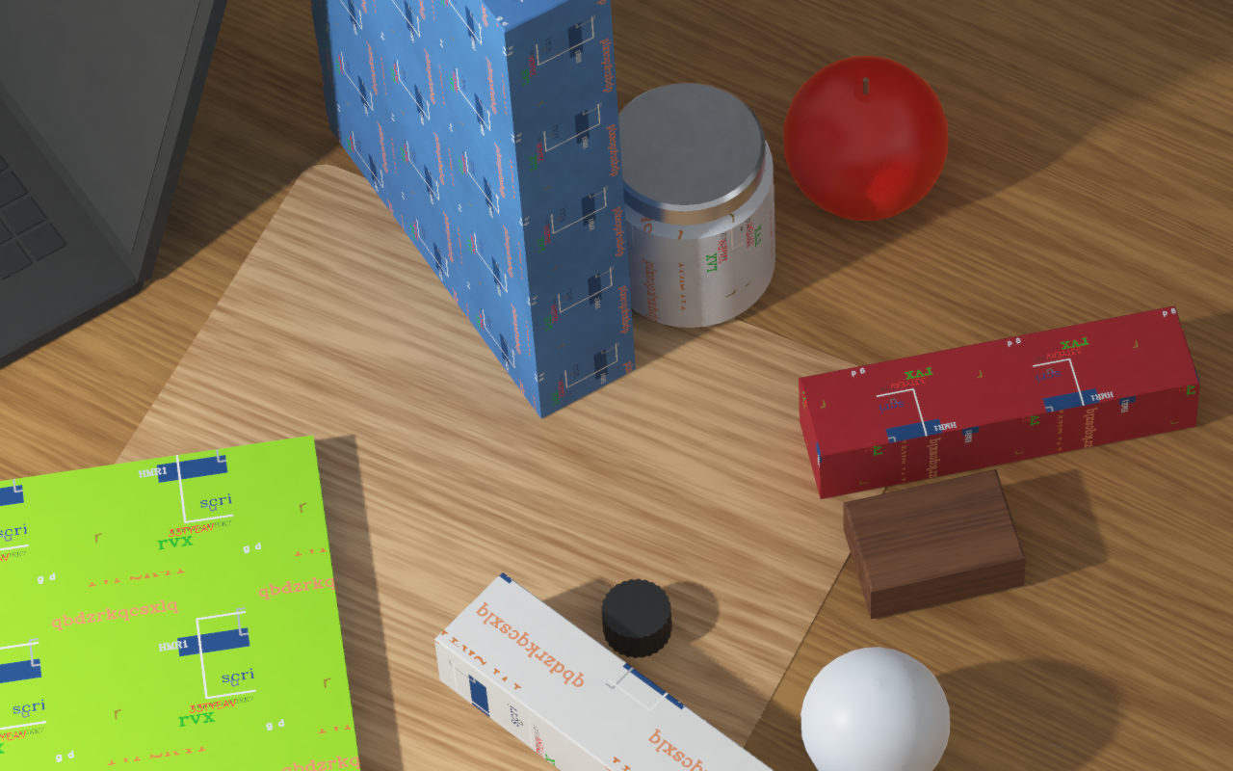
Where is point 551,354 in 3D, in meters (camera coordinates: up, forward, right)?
(0.015, 2.427, -0.030)

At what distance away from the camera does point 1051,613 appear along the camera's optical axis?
7.859 ft

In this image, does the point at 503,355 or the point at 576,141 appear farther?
the point at 503,355

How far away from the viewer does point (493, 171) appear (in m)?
2.335

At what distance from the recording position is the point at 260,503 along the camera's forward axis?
95.41 inches

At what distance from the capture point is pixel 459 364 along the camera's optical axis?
2485mm

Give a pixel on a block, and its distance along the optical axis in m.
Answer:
(933,544), 2.387 m

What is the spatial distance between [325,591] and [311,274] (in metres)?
0.193

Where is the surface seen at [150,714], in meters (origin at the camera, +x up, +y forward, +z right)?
(-0.149, 2.363, -0.211)

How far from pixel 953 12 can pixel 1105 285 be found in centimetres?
18.1

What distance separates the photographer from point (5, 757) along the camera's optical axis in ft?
7.721

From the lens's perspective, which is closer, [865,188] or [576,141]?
[576,141]

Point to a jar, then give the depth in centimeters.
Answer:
[695, 204], 241.0 centimeters

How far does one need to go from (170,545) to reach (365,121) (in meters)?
0.233

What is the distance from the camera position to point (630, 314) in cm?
244.0

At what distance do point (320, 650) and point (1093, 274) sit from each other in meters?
0.422

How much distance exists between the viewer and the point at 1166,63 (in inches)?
101.12

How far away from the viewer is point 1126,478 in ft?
7.987
